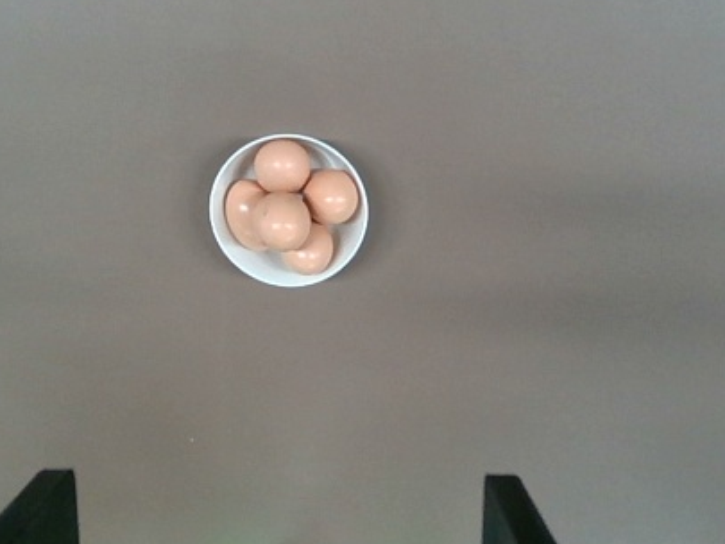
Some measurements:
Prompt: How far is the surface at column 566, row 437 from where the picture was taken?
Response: ~64.7cm

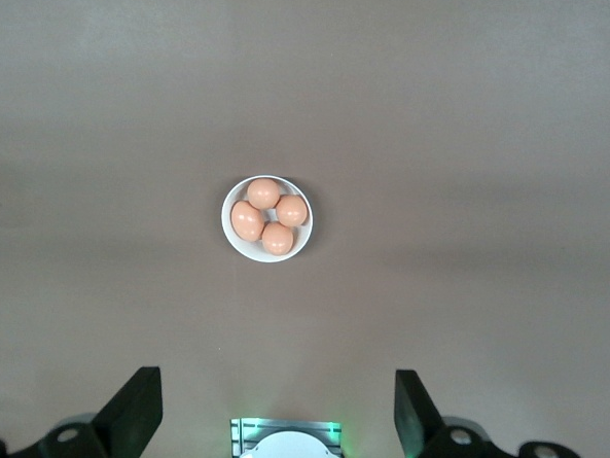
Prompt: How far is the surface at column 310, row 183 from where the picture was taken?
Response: ~54.8cm

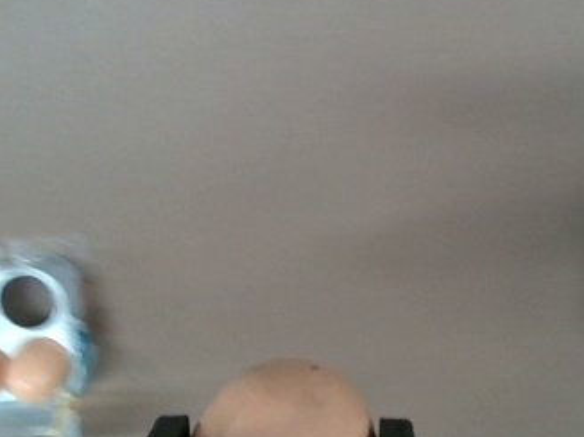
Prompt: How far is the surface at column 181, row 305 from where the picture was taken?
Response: ~49.7cm

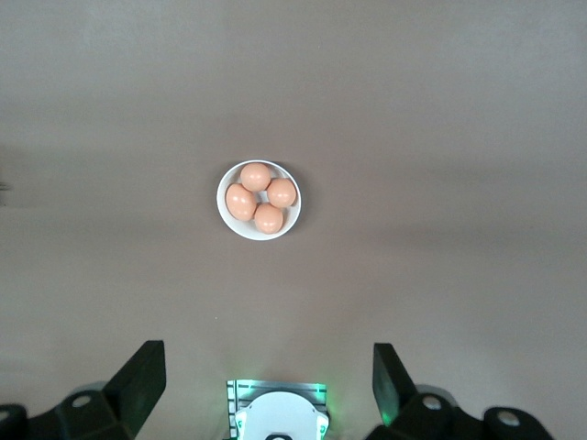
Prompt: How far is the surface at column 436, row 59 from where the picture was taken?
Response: ~46.4cm

